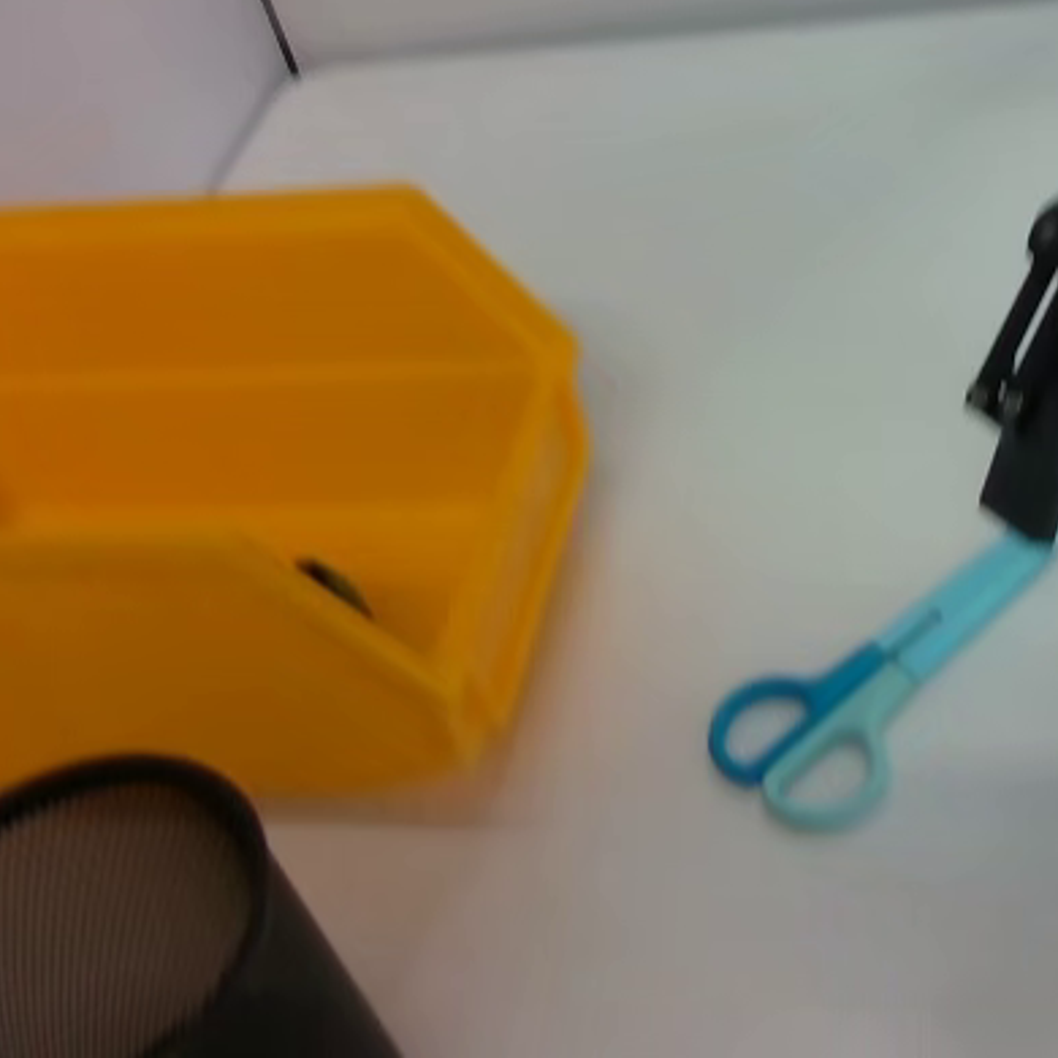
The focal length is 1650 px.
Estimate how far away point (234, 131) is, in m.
0.745
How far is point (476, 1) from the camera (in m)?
0.767
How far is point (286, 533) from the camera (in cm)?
53.7
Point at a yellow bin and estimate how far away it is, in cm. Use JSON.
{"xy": [193, 400], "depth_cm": 51.3}
